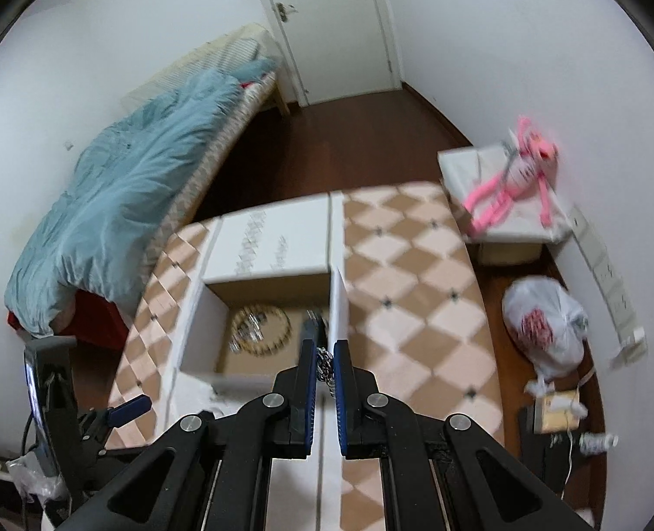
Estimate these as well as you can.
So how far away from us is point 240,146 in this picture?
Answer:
187.4 centimeters
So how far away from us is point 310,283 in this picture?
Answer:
30.3 centimeters
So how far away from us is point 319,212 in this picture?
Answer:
44.9 centimeters
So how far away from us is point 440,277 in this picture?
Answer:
31.8 centimeters
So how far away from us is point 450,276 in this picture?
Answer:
31.5 centimeters
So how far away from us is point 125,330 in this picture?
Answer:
52.0 centimeters
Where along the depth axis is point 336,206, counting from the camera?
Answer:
44.7 centimeters
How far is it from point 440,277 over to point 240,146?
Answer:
199.5 centimeters
